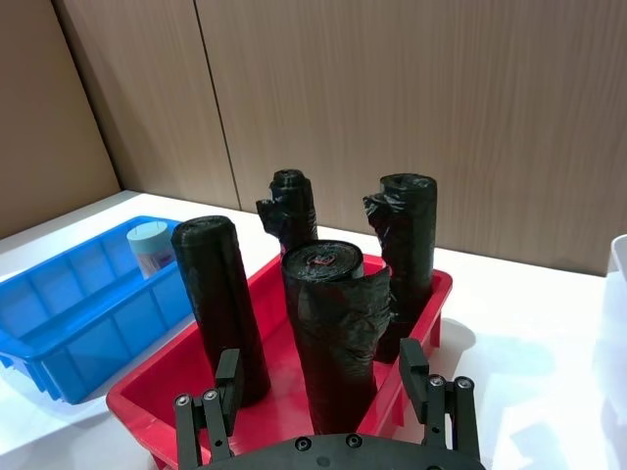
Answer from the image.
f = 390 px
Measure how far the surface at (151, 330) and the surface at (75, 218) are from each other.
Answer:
approximately 52 cm
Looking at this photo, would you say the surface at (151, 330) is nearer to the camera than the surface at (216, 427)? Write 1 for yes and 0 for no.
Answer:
0
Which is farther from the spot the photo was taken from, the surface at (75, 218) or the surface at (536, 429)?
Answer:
the surface at (75, 218)
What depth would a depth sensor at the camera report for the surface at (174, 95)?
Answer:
approximately 69 cm
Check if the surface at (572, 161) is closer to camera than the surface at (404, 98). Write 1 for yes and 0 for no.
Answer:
1
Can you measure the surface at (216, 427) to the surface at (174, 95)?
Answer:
approximately 68 cm
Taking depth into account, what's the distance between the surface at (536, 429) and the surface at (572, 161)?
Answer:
approximately 27 cm
